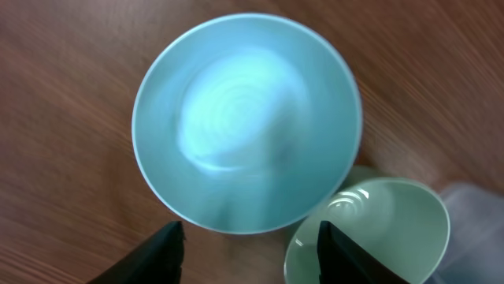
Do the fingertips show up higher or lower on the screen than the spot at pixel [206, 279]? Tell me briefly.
The fingertips are higher in the photo.
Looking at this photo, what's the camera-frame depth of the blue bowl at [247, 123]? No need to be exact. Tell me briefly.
It's about 18 centimetres away.
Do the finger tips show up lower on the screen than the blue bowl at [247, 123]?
Yes.
